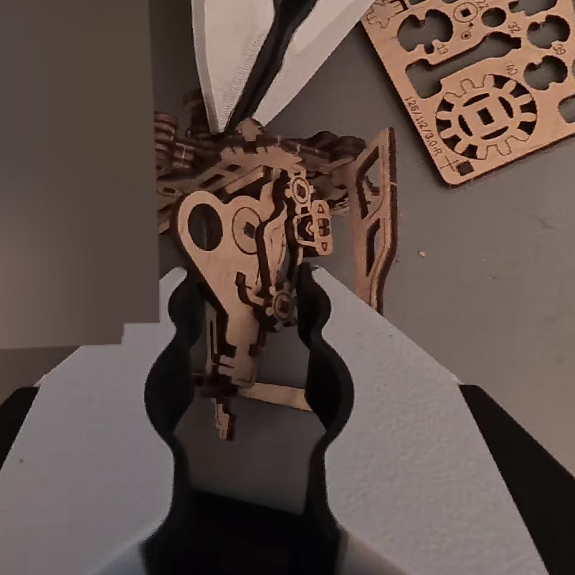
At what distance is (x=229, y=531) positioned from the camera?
0.16 meters

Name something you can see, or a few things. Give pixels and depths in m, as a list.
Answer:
- model (263, 198): 0.140 m
- flat plate (234, 302): 0.130 m

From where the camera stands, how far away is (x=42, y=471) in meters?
0.08

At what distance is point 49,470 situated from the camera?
76mm

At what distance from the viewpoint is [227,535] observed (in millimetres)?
156
